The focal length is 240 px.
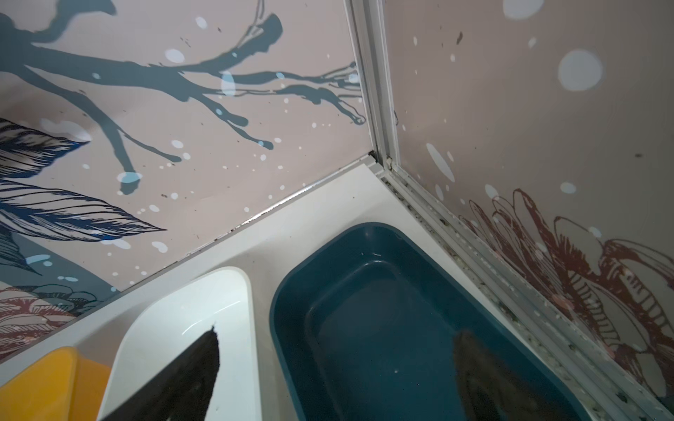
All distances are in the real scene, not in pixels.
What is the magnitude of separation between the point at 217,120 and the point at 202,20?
0.114m

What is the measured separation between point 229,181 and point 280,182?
0.092 metres

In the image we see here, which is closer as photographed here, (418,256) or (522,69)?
(522,69)

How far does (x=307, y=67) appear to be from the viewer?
1.181ft

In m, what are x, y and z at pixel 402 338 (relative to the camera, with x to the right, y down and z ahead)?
(0.072, 0.130, 0.253)

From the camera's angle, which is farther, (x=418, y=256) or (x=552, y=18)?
(x=418, y=256)

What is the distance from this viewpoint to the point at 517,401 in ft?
0.205

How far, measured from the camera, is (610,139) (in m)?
0.147

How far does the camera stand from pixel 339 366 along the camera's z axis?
25.4cm

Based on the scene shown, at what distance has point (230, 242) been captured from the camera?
419 mm

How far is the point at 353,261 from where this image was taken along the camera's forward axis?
0.309m

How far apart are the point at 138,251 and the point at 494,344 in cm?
53.6

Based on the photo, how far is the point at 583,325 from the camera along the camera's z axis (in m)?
0.244

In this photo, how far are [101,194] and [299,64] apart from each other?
1.150 ft

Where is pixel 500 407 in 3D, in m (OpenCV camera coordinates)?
(0.049, 0.055, 0.069)

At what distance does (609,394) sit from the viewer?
220 mm

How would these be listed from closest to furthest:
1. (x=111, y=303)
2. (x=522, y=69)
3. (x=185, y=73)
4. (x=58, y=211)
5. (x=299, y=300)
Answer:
(x=522, y=69), (x=299, y=300), (x=185, y=73), (x=58, y=211), (x=111, y=303)

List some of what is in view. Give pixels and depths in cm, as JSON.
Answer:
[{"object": "teal tray", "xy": [364, 291], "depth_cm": 29.8}, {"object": "white tray", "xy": [189, 314], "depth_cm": 31.2}]
